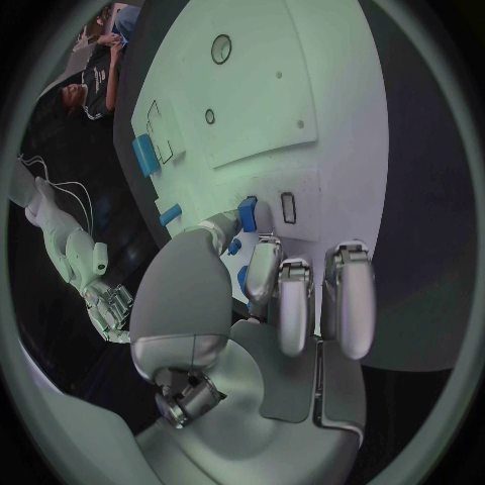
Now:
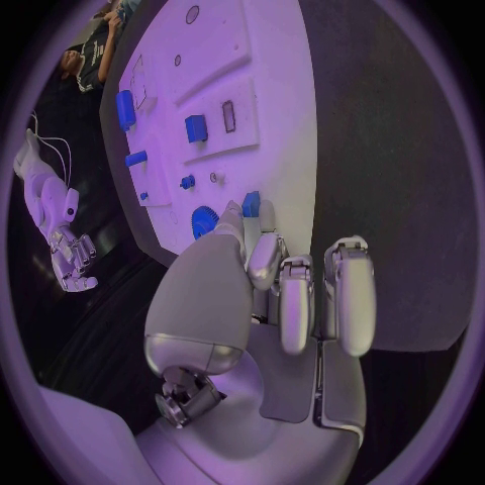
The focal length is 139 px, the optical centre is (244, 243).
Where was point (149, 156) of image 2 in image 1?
[183, 209]
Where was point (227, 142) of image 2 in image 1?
[285, 232]
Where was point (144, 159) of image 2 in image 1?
[179, 213]
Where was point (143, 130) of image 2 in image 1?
[172, 181]
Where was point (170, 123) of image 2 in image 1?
[207, 186]
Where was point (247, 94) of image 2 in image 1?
[312, 186]
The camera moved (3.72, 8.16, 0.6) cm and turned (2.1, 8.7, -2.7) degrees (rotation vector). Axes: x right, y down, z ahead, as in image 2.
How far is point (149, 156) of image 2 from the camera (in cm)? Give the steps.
In image 1: (183, 209)
Lens distortion: too large to triangulate
Depth: about 19.5 cm
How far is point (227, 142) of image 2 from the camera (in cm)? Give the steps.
In image 1: (285, 232)
Lens distortion: too large to triangulate
Depth: about 13.0 cm
